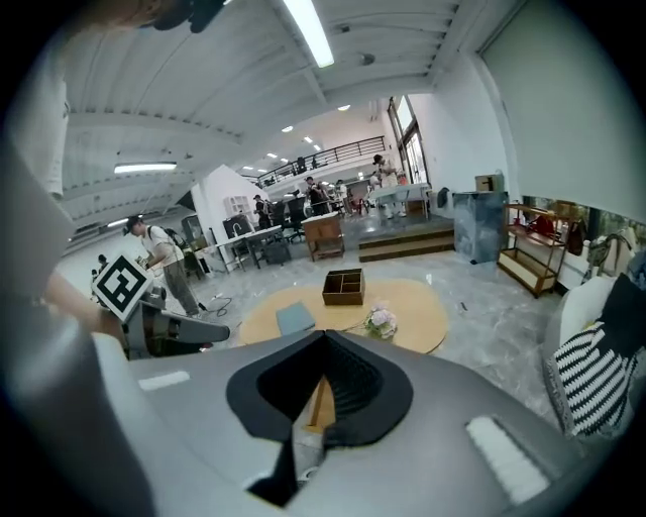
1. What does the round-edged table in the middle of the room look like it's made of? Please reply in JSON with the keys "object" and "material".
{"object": "table", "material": "wood"}
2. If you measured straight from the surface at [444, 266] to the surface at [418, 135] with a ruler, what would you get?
Looks like 388cm.
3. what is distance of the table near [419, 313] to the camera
About 52cm.
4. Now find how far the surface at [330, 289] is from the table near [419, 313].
Roughly 44cm.
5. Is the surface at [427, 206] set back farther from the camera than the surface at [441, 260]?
yep
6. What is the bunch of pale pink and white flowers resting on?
The light wooden table.
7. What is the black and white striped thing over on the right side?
It looks like a cushion with a black and white striped pattern.
